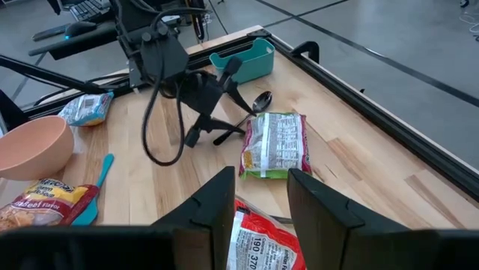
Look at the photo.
1. what is distance of the red-and-white packet at x=261, y=240 to the camera
In cm, please. Use a full sentence.
The camera is separated from the red-and-white packet at x=261, y=240 by 20.4 centimetres.
2. Using the camera on my hand, how far up or down is the red-and-white packet at x=261, y=240 from where I point (cm)? Use a full sentence.
The vertical component of the red-and-white packet at x=261, y=240's offset from the gripper axis, in the wrist image, is 9.8 centimetres down.
